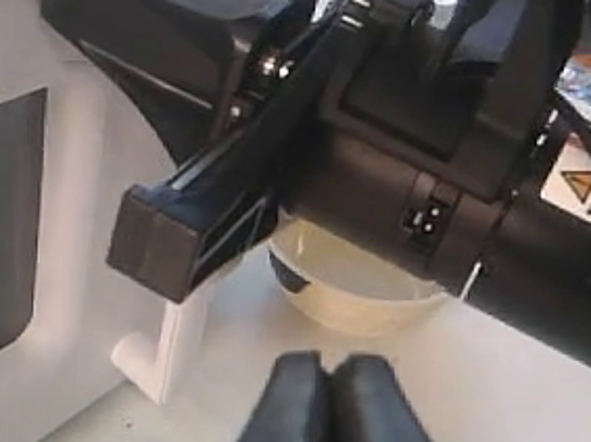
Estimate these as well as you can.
Find the distance between point (97, 107) and the camera. Round it. Say it as you would aloud. Answer: Thirty-three centimetres.
Depth to point (9, 292), please. Round it. Say it as you would aloud. Answer: Thirty-eight centimetres.
What depth does the camera see point (546, 30) at? Round it. Say it as you would aloud. Answer: Twenty-five centimetres.
Which is at a greater distance from the camera, point (5, 401) or point (34, 59)? Answer: Point (5, 401).
I'm wondering how far point (34, 59) is from point (546, 30). Round it. Say it as you would aloud. Answer: Fifteen centimetres.
What's the depth of point (239, 126) in this frame? Round it. Say it as you would aloud. Answer: Twenty-seven centimetres.
